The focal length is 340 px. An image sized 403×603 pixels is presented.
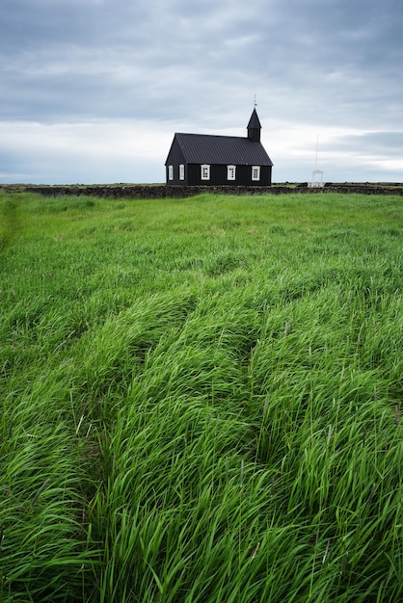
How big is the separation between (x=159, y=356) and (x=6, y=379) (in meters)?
1.22

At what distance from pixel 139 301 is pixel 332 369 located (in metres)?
2.58

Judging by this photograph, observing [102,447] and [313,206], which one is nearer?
[102,447]

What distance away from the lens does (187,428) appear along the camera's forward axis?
2.12m

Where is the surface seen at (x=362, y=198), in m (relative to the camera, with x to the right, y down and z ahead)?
(11.27, -7.16, 23.95)

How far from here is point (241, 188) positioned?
1136 inches

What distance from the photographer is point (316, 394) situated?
2551 mm

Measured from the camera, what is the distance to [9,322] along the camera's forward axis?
3936 mm

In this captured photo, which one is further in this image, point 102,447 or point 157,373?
point 157,373

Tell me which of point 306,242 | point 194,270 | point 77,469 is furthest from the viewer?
point 306,242

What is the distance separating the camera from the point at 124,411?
238 cm

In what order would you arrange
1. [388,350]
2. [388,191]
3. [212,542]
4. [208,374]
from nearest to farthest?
[212,542], [208,374], [388,350], [388,191]

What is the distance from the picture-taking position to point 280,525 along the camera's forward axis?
166 cm

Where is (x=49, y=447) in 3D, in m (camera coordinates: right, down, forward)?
(-0.90, 0.87, 2.04)

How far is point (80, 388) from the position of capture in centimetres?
272

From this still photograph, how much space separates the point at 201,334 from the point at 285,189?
29.2 m

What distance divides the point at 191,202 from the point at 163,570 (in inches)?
828

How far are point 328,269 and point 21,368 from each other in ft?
15.5

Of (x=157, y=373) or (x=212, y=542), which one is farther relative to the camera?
(x=157, y=373)

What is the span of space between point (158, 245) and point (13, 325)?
16.4 ft

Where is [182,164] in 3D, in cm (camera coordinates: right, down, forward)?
(-214, -1562, 3903)

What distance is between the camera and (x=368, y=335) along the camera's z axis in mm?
3432

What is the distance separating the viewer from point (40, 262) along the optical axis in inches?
281
